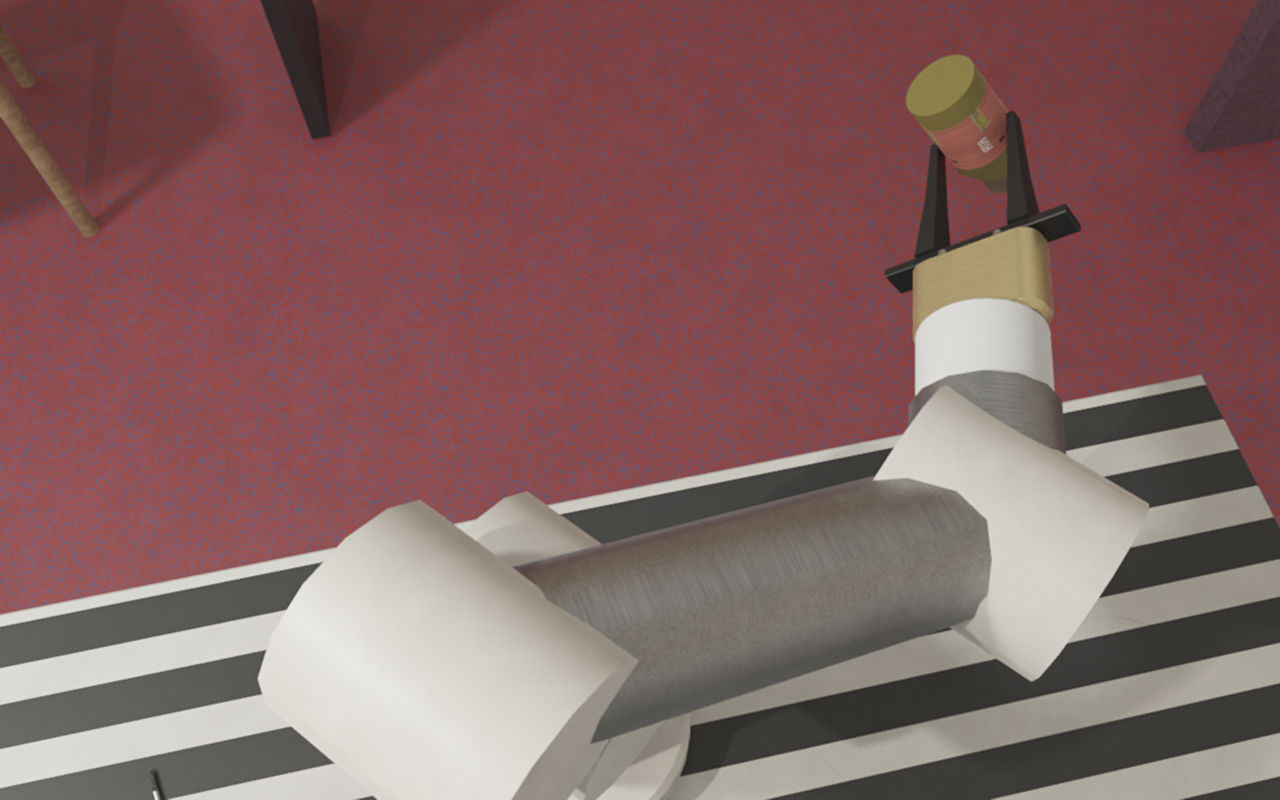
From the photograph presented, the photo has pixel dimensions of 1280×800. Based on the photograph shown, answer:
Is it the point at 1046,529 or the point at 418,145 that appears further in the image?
the point at 418,145

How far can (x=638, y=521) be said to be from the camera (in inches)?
31.72

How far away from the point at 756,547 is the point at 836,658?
6.7cm

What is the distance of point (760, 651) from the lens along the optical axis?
0.502m

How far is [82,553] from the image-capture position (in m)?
1.705

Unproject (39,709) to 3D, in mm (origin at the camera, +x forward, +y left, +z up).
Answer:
(749, 376, -194)

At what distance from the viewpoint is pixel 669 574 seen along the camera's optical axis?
0.493 metres

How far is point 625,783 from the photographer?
2.261 feet

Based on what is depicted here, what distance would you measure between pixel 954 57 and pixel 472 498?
1.159 meters

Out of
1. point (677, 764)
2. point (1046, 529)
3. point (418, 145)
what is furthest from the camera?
point (418, 145)

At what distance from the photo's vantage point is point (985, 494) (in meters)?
0.556

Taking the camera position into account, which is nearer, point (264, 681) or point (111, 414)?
point (264, 681)

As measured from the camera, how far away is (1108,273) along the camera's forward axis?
1917mm

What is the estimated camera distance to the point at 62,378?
1.845 meters

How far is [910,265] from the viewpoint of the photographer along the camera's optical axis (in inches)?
28.05

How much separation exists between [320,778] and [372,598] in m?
0.333

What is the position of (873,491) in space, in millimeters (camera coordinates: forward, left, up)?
(554, -108, -42)

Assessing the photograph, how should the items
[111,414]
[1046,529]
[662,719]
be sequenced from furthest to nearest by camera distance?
[111,414]
[1046,529]
[662,719]

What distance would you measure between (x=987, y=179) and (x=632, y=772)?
1.393 feet

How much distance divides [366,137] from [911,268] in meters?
1.547

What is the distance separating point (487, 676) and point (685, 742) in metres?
0.299

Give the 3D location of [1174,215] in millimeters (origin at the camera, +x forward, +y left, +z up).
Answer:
(1971, -881, 304)
